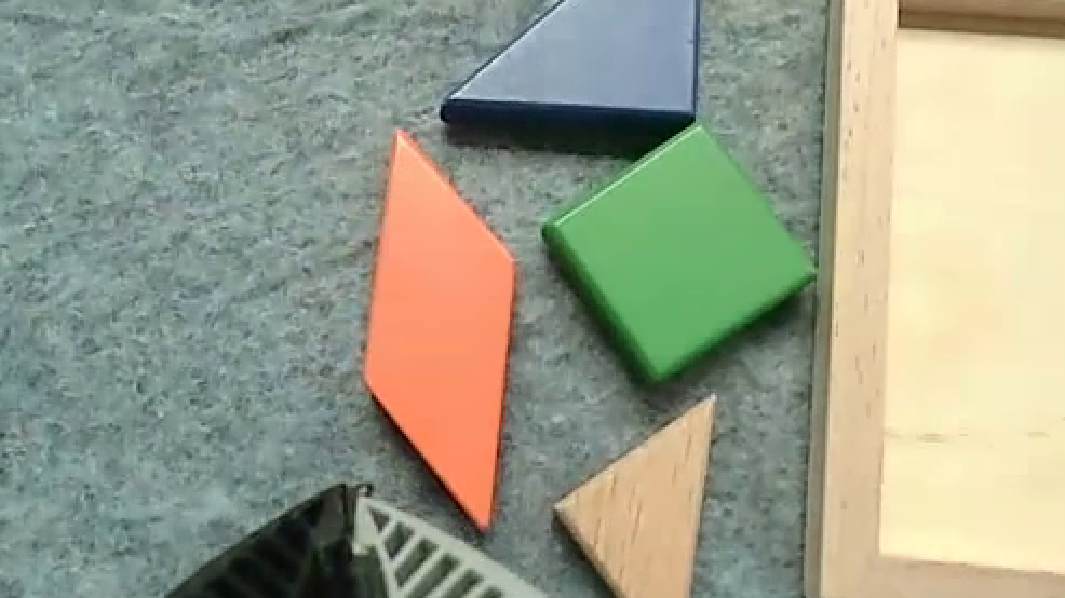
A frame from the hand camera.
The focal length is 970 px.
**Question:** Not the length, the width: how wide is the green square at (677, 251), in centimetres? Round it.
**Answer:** ~4 centimetres

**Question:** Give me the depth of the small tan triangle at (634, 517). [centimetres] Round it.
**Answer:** ~17 centimetres

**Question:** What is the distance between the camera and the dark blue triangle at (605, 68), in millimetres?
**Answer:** ~181 millimetres

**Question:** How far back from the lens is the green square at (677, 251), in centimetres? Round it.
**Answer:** ~17 centimetres

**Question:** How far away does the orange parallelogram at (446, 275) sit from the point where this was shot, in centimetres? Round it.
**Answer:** ~18 centimetres

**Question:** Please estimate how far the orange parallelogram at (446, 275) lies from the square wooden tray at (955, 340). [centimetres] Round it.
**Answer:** ~9 centimetres

